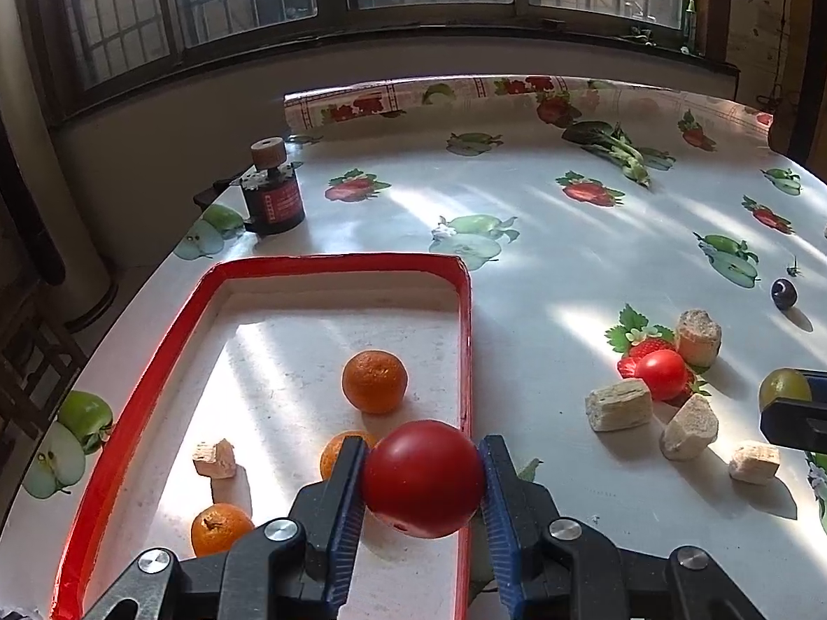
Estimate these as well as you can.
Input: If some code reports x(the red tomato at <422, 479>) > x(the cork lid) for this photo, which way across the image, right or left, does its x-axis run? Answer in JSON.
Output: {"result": "right"}
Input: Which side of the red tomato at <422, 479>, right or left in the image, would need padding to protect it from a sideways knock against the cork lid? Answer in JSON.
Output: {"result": "left"}
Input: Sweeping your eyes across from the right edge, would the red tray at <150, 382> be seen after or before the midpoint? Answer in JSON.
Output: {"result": "after"}
